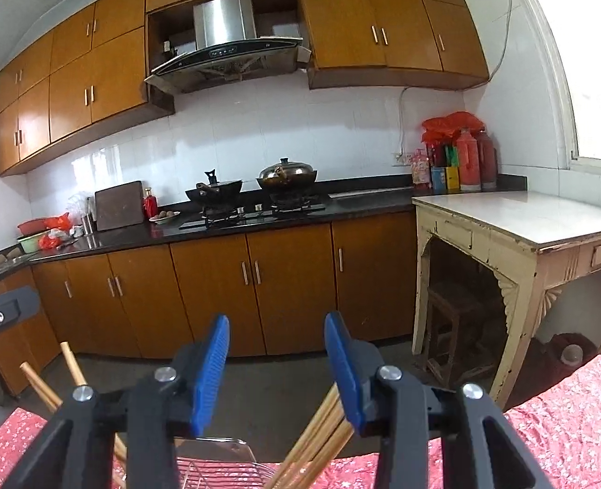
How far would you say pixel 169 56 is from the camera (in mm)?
1445

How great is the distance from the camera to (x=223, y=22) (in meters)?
1.191

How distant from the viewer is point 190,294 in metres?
1.312

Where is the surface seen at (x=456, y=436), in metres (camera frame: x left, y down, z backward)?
(-0.045, 0.052, -0.057)

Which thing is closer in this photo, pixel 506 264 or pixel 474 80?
pixel 506 264

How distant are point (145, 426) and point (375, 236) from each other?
1.283 metres

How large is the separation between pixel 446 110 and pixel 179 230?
1.891 metres

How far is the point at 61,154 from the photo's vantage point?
1.552m

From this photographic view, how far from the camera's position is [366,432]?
2.56 inches

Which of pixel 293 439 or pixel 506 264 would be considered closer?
pixel 506 264

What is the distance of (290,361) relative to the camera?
1.430 metres

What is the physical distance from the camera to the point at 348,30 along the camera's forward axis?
119.2 cm

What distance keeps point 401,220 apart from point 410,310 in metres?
0.488

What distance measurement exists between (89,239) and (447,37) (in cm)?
259.1

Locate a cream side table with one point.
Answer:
[524,235]

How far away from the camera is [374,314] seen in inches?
54.79

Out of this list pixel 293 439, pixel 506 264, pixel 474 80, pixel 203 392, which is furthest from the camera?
pixel 474 80

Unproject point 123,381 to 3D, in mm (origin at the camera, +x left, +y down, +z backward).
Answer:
(991, 783, -1252)
